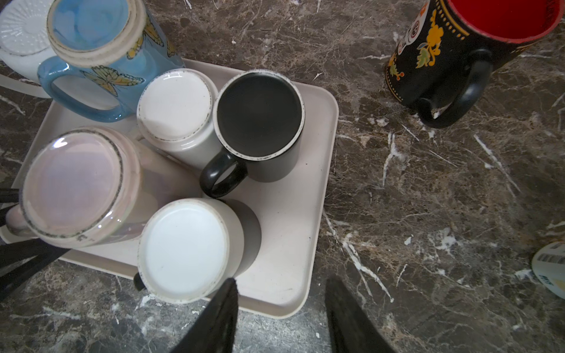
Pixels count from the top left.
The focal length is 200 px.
Moving the red-lined black mug at <463, 37> the greatest distance sideways to touch a side border, which border, right or left, would it touch?
left
In a mirrored copy of this image, which would be further right, the red-lined black mug at <463, 37> or the white mug at <175, 104>?
the white mug
If a gradient fades the image to black at its bottom edge, which of the red-lined black mug at <463, 37> or the white mug at <175, 104> would be dimmed more?
the white mug
To bring the white mug at <175, 104> and the gripper together by moving only the gripper, which way should it go in the camera view: right or left?
left
To reach the blue butterfly mug at <112, 47> from the image centre, should the gripper move away from or towards the image's left edge?
towards
